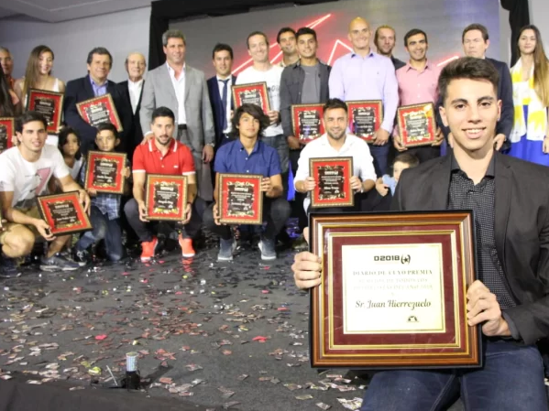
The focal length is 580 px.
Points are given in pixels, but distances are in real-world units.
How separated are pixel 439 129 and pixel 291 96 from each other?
4.59ft

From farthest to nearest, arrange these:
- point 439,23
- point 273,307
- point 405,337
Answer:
point 439,23 → point 273,307 → point 405,337

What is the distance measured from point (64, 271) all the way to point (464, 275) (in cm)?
393

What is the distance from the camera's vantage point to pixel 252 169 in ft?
17.0

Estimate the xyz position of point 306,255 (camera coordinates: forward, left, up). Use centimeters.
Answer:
(167, -9, -15)

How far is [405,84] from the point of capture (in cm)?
537

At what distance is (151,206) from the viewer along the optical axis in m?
5.21

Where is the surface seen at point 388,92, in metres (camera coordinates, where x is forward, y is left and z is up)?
(5.31, -1.05, 1.04)

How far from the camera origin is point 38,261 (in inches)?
206

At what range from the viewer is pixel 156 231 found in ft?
19.2

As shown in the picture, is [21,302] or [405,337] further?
[21,302]

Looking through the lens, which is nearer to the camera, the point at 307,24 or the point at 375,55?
the point at 375,55

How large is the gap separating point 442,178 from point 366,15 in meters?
6.75

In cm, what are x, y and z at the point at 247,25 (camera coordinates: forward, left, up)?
(893, 42, 278)

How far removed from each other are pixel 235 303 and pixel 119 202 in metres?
2.29

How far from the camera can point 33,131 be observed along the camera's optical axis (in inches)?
186

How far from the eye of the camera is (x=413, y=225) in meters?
1.63

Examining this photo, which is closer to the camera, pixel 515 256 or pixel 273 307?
pixel 515 256

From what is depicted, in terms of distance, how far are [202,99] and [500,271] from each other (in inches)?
173

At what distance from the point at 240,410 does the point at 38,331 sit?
156 cm

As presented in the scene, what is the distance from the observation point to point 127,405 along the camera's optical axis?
2.12 metres

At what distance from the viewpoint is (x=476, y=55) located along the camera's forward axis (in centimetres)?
482

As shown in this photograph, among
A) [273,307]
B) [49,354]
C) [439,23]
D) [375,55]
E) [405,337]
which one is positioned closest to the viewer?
[405,337]
